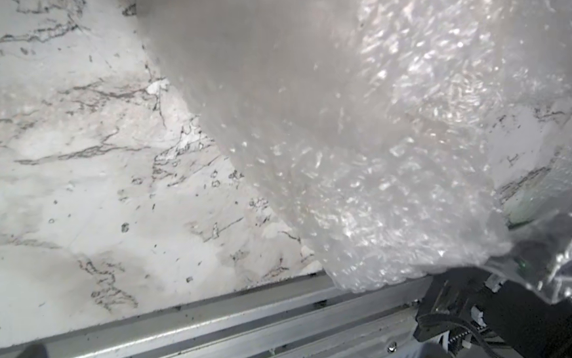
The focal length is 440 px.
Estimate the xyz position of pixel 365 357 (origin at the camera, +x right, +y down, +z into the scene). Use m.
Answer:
(0.057, 0.126, 0.374)

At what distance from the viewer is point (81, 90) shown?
5.44 inches

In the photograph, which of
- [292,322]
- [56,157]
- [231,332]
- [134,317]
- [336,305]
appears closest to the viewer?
[56,157]

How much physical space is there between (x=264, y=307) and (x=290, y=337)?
0.046 m

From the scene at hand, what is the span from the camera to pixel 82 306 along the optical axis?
0.187m

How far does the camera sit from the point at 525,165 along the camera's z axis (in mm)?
386

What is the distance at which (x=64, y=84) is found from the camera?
0.439 ft

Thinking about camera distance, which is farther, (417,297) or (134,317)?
(417,297)

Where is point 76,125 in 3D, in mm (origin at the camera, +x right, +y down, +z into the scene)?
(-73, -17, 143)

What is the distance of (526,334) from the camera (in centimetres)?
40.6

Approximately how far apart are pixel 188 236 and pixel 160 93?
7.2 cm

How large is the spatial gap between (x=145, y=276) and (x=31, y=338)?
0.167 feet

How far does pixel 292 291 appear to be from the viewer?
0.911 feet

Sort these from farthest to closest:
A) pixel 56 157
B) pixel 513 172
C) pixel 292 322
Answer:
pixel 513 172
pixel 292 322
pixel 56 157

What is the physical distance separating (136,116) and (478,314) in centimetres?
37.9

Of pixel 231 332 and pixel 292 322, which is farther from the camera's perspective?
pixel 292 322

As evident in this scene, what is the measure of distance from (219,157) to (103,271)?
0.219 feet

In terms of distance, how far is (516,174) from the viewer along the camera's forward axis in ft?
1.256

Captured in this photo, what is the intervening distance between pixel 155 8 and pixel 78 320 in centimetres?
13.1

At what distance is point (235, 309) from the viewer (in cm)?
25.3

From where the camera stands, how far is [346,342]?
34.6 centimetres

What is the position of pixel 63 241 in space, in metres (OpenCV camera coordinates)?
(-0.086, 0.023, 0.164)

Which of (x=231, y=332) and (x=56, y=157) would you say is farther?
(x=231, y=332)
